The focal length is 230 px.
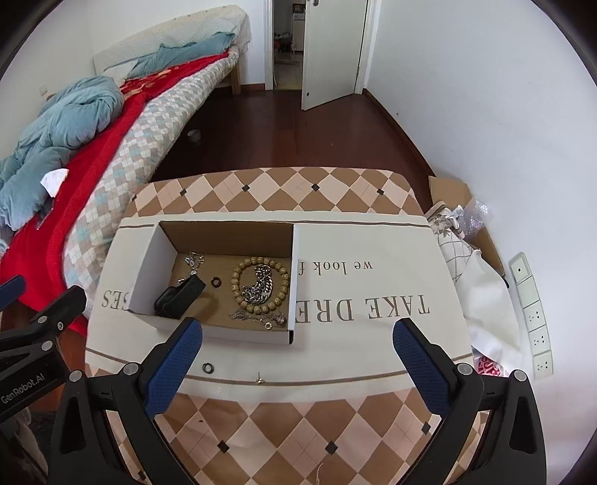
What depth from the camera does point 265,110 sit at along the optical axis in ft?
4.935

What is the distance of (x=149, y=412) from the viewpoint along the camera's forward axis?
0.051 m

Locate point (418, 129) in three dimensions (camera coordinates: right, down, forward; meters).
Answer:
(0.743, -0.755, 1.109)

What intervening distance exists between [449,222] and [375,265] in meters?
0.572

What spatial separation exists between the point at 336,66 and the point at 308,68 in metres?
0.373

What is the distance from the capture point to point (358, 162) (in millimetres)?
1175

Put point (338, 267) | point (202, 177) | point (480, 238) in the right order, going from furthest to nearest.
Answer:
point (480, 238) → point (202, 177) → point (338, 267)

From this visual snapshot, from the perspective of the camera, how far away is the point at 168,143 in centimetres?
56.1

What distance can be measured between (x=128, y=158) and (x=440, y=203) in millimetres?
998

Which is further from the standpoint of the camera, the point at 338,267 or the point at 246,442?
the point at 338,267

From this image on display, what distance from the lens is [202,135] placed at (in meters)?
1.310

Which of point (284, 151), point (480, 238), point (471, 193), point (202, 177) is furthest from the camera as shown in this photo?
point (284, 151)

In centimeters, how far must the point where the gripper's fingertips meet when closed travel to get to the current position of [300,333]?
14.4

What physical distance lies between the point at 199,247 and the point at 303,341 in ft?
0.609

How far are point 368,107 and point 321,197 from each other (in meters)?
1.830

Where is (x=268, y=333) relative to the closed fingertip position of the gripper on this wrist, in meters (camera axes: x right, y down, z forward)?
(-0.027, 0.036, 0.071)

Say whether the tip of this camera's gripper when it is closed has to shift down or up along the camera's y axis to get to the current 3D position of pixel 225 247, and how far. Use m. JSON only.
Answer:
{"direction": "up", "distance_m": 0.044}

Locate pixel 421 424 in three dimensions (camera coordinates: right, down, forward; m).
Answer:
(0.155, 0.211, 0.195)

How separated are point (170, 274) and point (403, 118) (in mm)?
1638

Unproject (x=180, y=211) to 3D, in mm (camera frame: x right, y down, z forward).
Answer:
(-198, -72, 354)

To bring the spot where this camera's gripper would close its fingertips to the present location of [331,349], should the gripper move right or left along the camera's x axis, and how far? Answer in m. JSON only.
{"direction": "right", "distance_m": 0.039}

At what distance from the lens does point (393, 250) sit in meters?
0.327

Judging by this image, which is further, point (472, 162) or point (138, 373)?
point (472, 162)

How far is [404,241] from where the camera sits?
337 mm

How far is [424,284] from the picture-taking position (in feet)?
0.981

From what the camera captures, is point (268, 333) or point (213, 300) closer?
point (268, 333)

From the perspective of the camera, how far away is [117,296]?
268 millimetres
